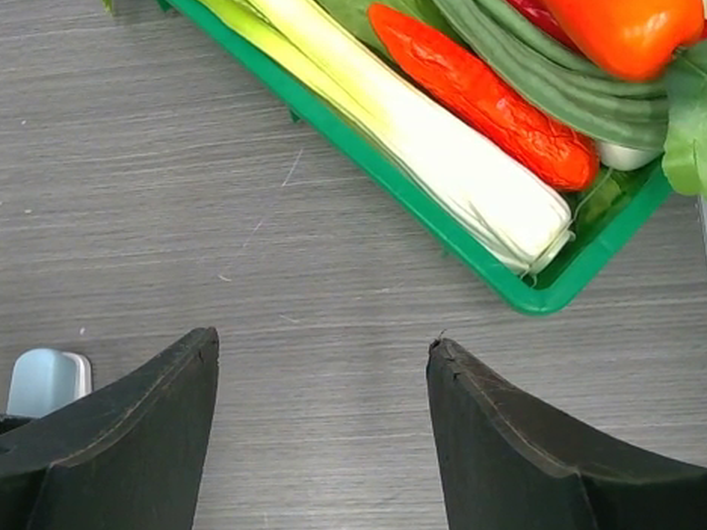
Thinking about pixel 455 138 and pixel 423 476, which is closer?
pixel 455 138

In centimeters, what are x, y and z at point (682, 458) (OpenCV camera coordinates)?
(17.7, 10.4, 32.1)

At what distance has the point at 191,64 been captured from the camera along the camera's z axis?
1.290 feet

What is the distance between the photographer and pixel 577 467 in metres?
0.067

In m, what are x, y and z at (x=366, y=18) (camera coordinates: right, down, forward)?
(0.007, -0.131, 0.317)

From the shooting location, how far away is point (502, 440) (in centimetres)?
8.5

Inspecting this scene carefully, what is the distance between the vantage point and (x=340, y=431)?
337mm

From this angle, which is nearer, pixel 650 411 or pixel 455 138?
pixel 455 138

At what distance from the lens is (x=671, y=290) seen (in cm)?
34.0

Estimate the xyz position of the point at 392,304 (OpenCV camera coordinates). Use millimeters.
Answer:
(22, 23, 350)

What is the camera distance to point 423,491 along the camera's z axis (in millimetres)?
327

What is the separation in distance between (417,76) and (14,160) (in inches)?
10.86

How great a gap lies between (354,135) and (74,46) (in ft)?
0.765

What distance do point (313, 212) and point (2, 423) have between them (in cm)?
20.1

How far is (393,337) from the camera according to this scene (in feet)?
1.134

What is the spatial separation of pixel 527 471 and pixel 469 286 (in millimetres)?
278

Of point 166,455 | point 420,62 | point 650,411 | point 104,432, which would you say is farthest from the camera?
point 650,411

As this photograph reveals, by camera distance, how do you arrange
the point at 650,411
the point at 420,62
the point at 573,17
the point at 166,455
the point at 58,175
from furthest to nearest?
the point at 58,175 → the point at 650,411 → the point at 420,62 → the point at 573,17 → the point at 166,455

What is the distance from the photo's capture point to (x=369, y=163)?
30.2 centimetres

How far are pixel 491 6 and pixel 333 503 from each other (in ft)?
0.916

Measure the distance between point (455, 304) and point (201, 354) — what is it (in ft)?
0.778

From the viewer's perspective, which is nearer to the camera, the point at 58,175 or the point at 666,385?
the point at 666,385

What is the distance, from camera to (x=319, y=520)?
0.327m
